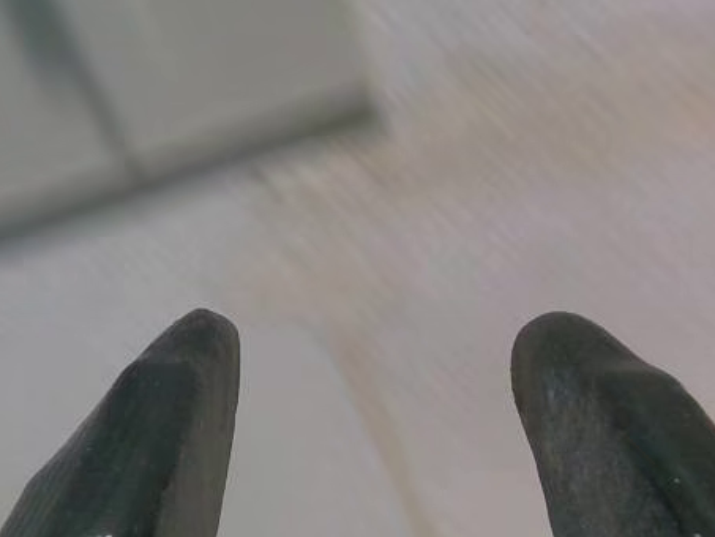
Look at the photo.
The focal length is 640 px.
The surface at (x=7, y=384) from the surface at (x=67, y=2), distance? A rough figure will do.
Approx. 12 centimetres

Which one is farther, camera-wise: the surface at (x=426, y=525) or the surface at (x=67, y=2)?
The surface at (x=426, y=525)

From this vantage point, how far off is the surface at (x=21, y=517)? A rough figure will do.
Approx. 6 centimetres

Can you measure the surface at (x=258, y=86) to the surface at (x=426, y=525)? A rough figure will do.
Approx. 15 centimetres

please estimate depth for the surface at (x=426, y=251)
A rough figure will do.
Approx. 17 centimetres

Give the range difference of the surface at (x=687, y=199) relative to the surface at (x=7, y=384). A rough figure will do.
Approx. -4 centimetres

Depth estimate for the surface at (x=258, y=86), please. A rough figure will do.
Approx. 15 centimetres

